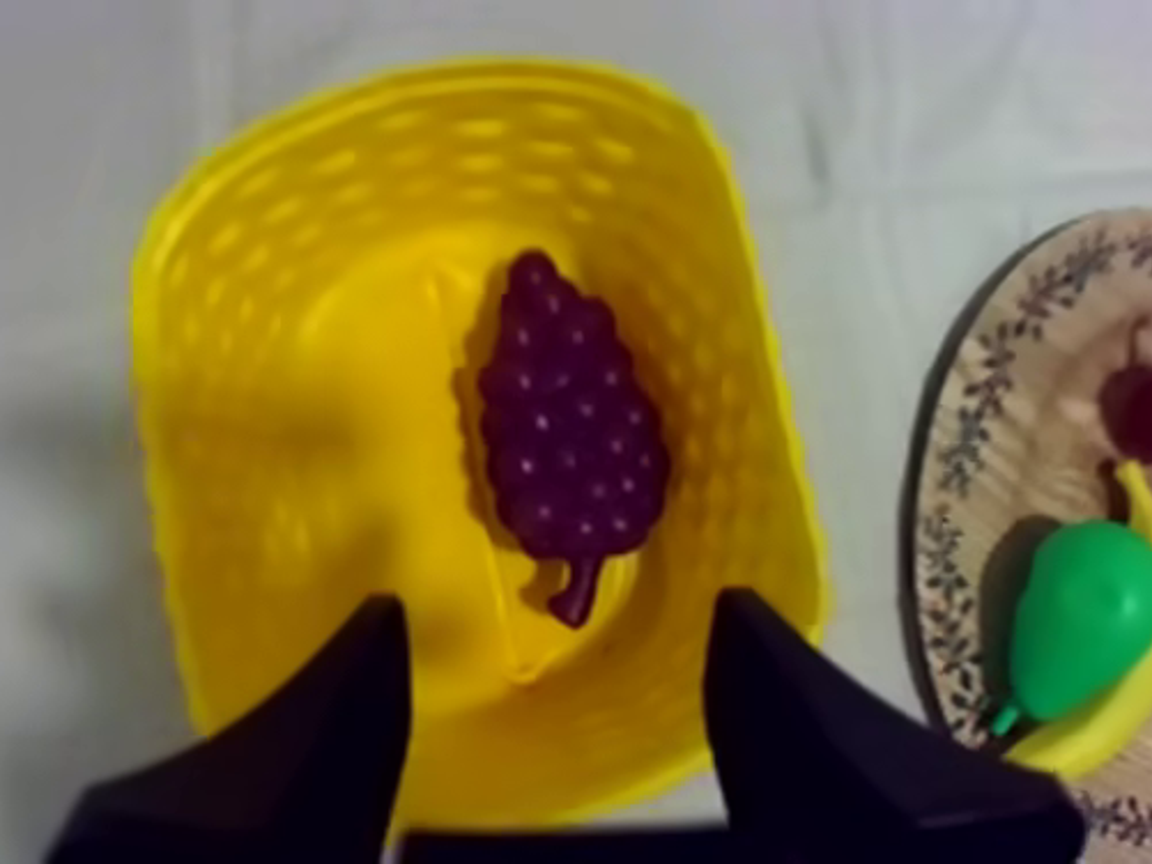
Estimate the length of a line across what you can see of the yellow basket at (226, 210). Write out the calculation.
Actual size ~ 18.9 cm
Edge pixels: (153, 520), (784, 380)
Size in the image = sqrt((784 - 153)**2 + (520 - 380)**2) = 646 px
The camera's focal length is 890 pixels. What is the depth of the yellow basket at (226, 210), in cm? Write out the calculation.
Distance from the camera = focal length * actual size / size in the image = 890 * 18.9 / 646 = 26.0 cm
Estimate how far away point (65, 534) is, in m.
0.36
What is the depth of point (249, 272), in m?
0.32
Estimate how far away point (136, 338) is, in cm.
25.2
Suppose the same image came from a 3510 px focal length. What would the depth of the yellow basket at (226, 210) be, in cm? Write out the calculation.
Distance from the camera = focal length * actual size / size in the image = 3510 * 18.9 / 646 = 102.7 cm
